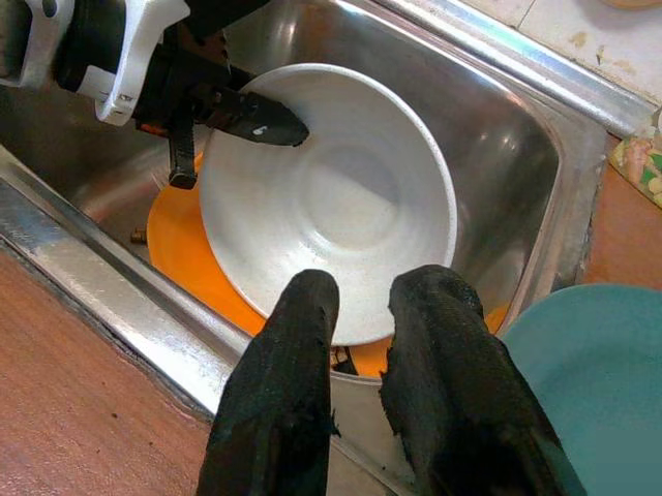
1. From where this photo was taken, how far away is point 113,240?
Somewhere near 191 millimeters.
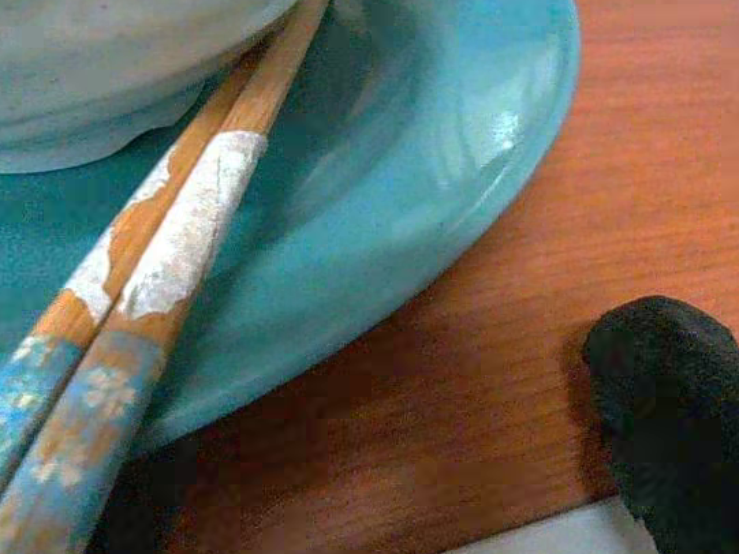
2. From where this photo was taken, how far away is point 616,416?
Somewhere near 87 millimeters.
